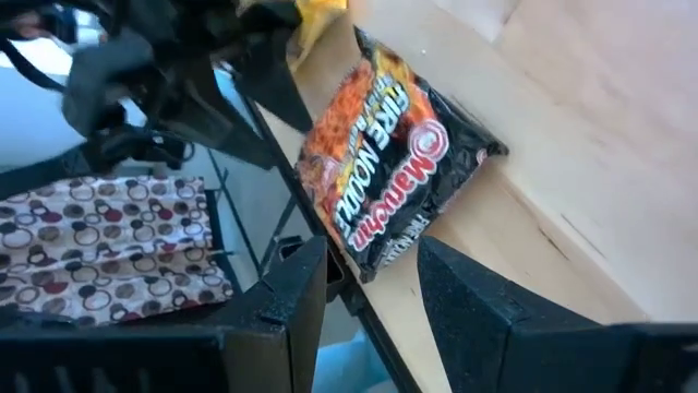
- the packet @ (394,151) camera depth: 21 cm.
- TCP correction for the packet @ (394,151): Right by 2 cm, then up by 1 cm.
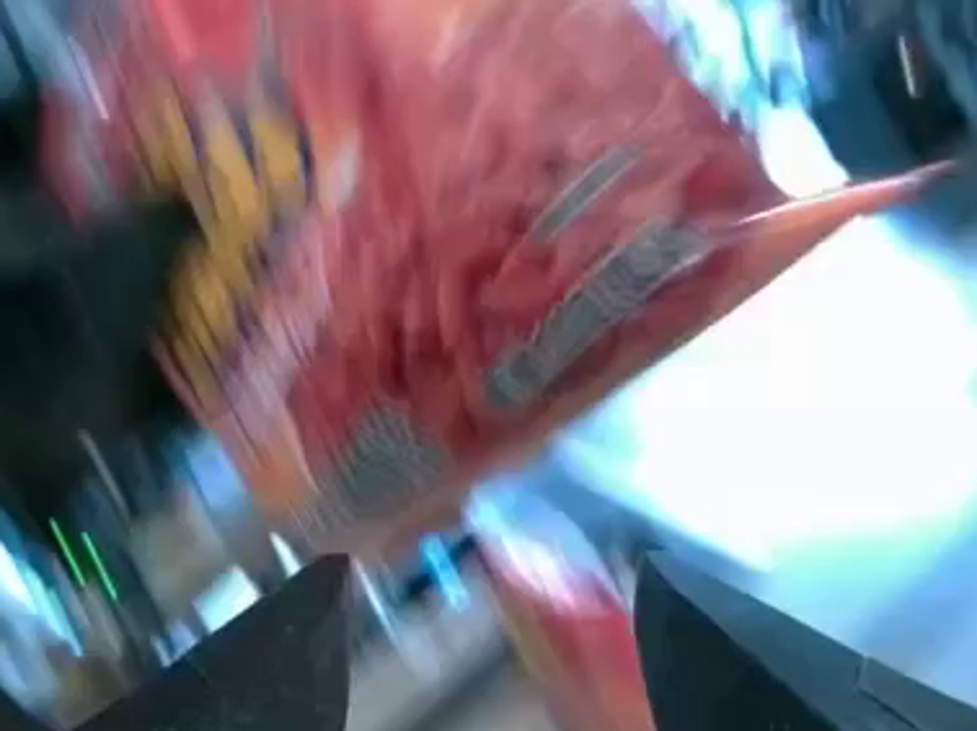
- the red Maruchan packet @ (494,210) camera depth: 12 cm.
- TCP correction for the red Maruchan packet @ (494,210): Left by 0 cm, then up by 5 cm.
